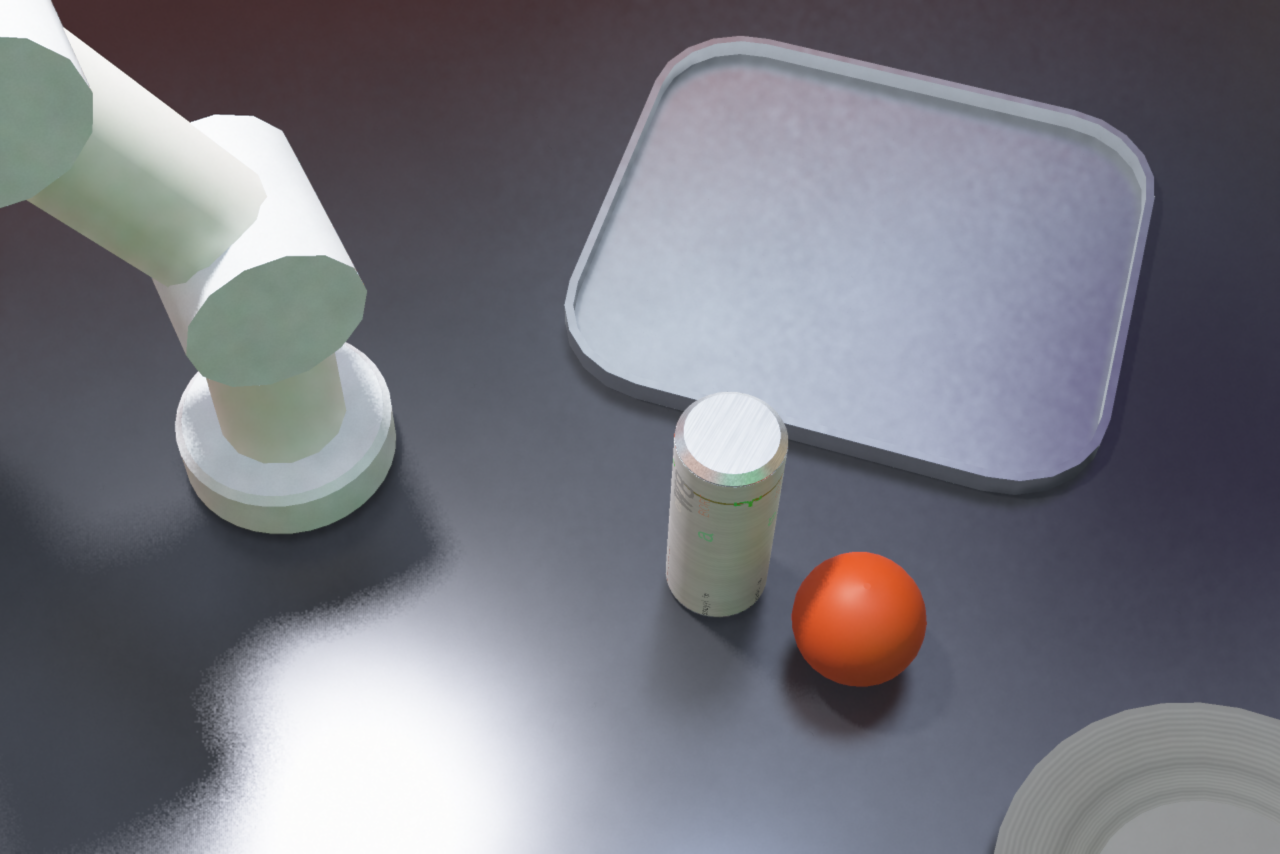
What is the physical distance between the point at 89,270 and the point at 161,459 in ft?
0.47

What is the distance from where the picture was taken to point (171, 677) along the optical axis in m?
0.91

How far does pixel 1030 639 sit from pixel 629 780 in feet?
0.73

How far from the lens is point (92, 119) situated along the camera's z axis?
689 mm

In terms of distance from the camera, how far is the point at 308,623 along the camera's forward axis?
0.93 m

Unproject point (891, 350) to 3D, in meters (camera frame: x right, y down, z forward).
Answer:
(0.144, -0.044, 1.035)

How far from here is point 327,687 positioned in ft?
2.99

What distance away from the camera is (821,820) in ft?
2.88

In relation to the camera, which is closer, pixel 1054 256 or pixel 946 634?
pixel 946 634

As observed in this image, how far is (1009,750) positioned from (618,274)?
0.36 m

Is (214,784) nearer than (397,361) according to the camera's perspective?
Yes

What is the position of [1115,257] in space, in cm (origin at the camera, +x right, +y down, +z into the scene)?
(28.3, -10.1, 107.7)

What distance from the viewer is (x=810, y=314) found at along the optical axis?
104.8cm

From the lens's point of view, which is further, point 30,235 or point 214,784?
point 30,235

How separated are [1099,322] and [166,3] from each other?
0.63m

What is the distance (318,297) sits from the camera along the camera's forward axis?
0.83m

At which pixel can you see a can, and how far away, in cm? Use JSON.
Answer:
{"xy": [724, 502], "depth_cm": 84.2}

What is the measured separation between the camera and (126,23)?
1.18 metres
